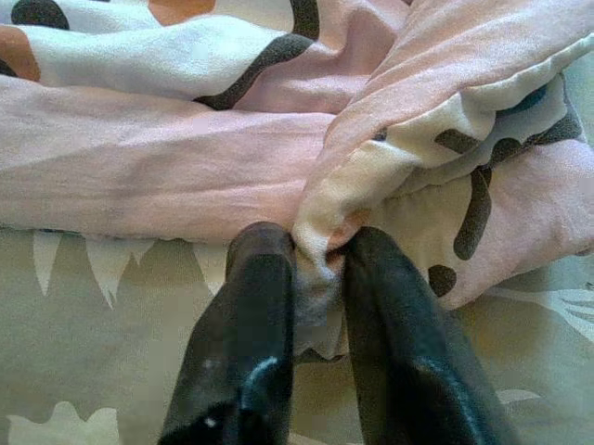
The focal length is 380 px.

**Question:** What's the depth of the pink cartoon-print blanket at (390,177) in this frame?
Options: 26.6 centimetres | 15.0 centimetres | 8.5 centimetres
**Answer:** 8.5 centimetres

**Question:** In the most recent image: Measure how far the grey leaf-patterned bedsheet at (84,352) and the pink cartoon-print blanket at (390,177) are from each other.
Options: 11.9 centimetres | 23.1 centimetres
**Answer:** 11.9 centimetres

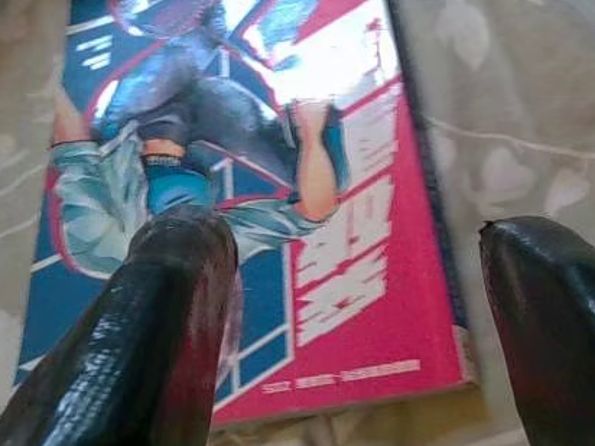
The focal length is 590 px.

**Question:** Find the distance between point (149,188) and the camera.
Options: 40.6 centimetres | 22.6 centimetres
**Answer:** 22.6 centimetres

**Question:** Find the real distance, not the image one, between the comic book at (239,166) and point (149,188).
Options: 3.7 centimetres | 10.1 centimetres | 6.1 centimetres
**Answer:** 3.7 centimetres

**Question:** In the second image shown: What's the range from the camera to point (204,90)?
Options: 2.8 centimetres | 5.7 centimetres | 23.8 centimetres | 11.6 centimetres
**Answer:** 23.8 centimetres

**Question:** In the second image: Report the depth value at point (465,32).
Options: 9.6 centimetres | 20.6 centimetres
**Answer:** 20.6 centimetres

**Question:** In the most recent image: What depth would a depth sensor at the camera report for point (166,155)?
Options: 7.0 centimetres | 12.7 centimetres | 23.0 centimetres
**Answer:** 23.0 centimetres

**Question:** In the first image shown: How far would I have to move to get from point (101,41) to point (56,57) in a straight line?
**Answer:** 1.4 centimetres

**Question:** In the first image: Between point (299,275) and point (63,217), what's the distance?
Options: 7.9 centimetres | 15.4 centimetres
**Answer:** 7.9 centimetres

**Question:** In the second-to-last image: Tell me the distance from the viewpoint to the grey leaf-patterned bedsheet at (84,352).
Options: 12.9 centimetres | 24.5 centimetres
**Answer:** 12.9 centimetres

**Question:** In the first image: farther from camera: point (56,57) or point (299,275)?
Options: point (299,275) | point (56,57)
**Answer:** point (56,57)

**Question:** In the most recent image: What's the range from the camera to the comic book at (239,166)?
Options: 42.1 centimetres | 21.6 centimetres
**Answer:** 21.6 centimetres

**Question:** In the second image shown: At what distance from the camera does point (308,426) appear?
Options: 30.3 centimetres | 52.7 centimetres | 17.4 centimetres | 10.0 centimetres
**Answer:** 17.4 centimetres

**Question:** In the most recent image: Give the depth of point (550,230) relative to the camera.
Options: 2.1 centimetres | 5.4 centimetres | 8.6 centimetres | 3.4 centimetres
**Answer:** 8.6 centimetres

